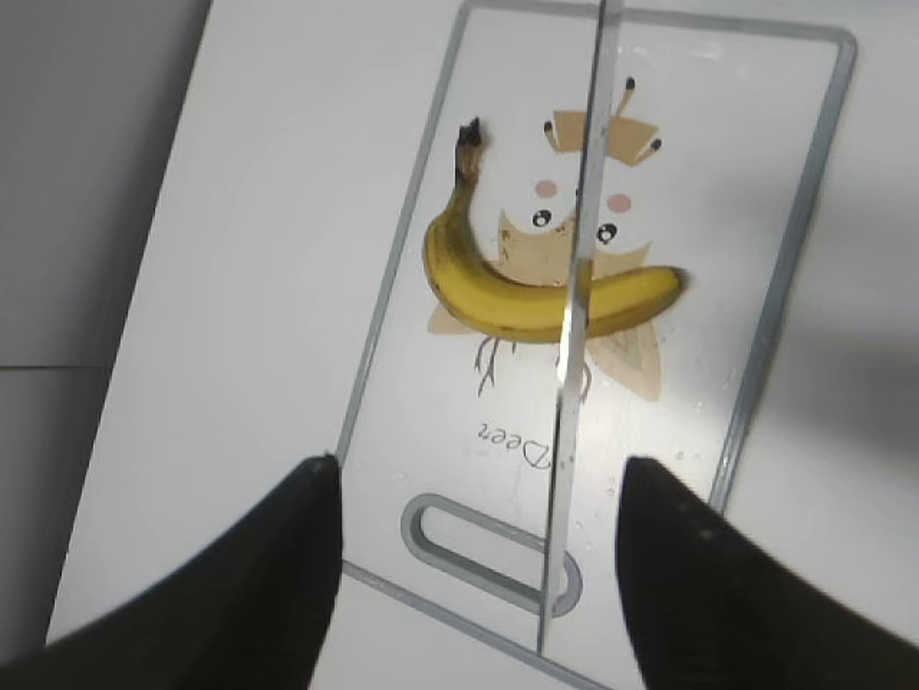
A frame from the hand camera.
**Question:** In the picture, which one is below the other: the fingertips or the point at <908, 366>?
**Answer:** the fingertips

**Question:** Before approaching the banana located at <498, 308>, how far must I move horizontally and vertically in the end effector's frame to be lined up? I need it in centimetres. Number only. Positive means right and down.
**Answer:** (+1.6, +5.3)

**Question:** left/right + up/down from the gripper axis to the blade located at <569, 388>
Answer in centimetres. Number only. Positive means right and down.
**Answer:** (+5.6, +10.0)

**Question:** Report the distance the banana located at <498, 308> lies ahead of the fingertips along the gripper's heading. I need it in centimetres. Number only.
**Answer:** 25.8

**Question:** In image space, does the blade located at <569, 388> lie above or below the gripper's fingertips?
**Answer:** above

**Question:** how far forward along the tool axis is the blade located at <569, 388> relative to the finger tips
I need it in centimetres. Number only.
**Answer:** 25.6

